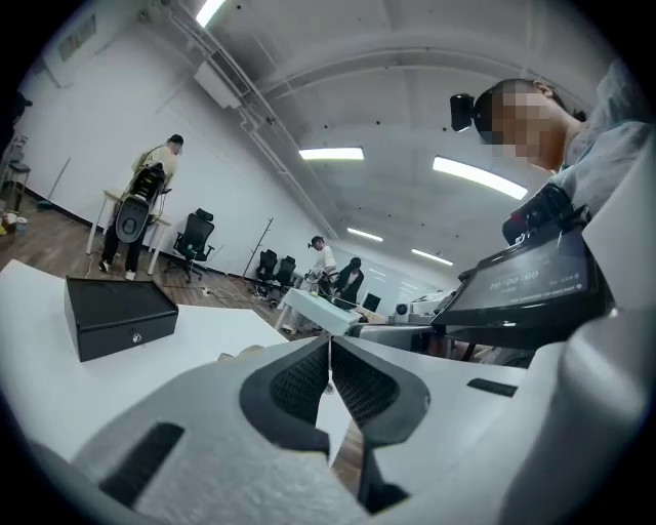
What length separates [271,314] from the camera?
2.57 meters

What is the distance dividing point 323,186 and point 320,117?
4.925 ft

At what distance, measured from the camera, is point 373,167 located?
2971 millimetres

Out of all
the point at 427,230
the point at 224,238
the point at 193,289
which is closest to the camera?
the point at 193,289

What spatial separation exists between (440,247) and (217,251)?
625.0 cm

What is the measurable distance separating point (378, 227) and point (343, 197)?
5.433 ft

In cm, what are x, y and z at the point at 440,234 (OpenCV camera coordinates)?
(326.1, -76.6, 389.2)

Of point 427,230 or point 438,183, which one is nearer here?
point 438,183

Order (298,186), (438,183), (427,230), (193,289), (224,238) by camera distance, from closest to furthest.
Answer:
(193,289), (438,183), (224,238), (298,186), (427,230)

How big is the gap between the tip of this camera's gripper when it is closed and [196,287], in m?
2.69

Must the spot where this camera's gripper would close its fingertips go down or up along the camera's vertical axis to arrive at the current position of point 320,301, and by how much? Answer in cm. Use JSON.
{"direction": "down", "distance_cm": 44.3}

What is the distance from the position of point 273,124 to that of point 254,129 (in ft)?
1.28

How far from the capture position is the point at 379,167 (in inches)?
113.98

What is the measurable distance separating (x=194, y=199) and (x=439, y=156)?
3736 millimetres

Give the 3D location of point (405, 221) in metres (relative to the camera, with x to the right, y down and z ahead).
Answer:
(2.312, -1.155, 4.268)

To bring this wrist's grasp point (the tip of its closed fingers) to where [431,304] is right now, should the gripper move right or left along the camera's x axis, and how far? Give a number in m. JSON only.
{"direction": "right", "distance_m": 0.142}

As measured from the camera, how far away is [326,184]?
4.31 metres

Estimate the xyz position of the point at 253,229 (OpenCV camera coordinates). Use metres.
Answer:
(-1.785, -0.760, 3.487)

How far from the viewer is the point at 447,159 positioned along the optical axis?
125.6 cm

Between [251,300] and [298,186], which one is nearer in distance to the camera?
[251,300]

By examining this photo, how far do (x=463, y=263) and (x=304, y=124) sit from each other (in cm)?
595.3

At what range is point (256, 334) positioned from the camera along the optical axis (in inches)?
20.14

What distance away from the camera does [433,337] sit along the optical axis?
0.504 ft

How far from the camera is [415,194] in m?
3.09

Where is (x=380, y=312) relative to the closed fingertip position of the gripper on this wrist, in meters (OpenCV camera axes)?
(1.654, 1.570, 4.479)

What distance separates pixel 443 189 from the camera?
2.54 meters

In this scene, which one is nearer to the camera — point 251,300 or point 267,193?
point 251,300
